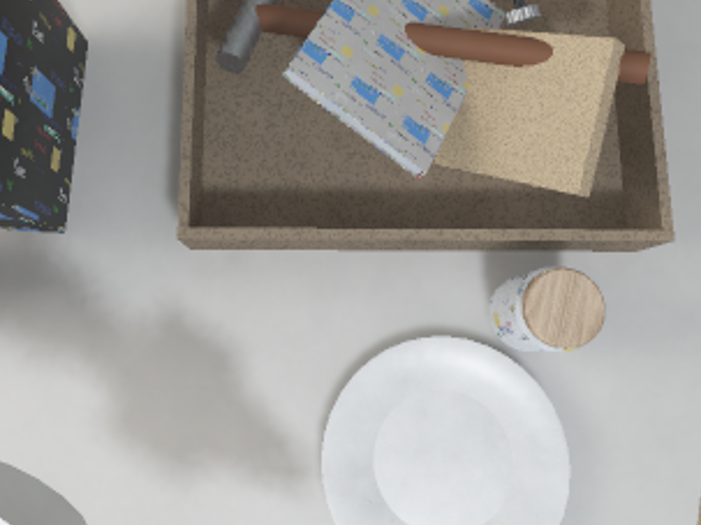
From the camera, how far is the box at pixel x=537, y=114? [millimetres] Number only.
608

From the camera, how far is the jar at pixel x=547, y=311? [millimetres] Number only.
604

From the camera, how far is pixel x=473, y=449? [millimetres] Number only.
702

